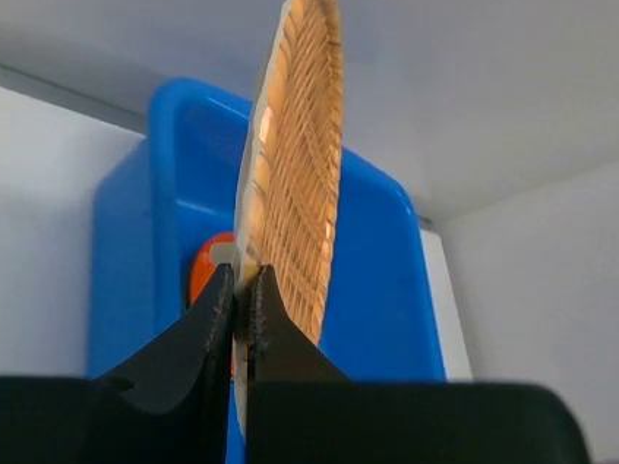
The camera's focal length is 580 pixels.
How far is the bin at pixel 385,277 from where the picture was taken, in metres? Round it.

0.67 m

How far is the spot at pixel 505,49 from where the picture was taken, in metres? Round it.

0.59 m

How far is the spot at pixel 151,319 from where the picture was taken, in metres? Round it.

0.36 m

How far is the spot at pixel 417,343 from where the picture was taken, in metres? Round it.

0.63 m

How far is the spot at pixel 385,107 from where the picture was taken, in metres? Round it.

0.68 m

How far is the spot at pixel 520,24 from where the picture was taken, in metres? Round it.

0.56 m

